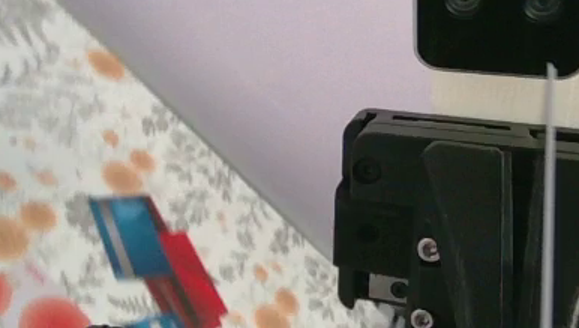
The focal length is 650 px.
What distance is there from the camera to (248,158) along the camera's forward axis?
0.821 metres

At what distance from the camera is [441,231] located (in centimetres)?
14.4

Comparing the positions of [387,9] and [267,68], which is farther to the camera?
[267,68]

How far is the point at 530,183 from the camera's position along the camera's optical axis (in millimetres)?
162

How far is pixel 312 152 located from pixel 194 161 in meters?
0.153

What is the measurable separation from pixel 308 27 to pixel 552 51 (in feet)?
1.980

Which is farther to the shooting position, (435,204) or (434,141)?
(434,141)

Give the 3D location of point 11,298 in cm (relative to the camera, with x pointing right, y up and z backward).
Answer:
(-19.3, -9.3, -46.5)

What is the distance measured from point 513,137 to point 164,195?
0.505m

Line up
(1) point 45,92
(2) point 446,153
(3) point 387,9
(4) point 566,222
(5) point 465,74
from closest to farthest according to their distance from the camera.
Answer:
(4) point 566,222 < (2) point 446,153 < (5) point 465,74 < (1) point 45,92 < (3) point 387,9

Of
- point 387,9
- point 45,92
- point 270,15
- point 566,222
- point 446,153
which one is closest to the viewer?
point 566,222

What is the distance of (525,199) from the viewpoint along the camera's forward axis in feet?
0.526

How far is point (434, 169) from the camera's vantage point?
157 mm

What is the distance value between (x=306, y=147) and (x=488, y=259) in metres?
0.660

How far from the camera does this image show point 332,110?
76.6cm

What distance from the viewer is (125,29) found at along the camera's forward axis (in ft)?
2.683

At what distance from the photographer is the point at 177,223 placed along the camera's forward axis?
0.628 m

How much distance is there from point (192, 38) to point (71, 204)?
307 millimetres

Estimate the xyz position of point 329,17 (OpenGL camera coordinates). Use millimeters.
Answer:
(46, 167, -730)

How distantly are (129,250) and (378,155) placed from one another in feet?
1.397

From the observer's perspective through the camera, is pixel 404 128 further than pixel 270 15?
No

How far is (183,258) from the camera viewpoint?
0.600 m

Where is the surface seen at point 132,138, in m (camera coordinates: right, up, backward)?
(-0.159, 0.027, -0.672)
